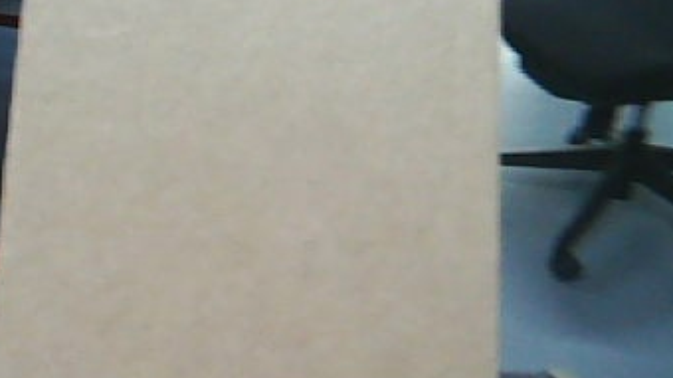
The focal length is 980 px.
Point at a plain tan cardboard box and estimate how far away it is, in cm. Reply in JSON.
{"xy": [252, 228], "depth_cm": 9.1}
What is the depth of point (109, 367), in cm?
8.9
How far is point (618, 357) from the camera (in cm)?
173.8
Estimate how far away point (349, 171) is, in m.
0.09
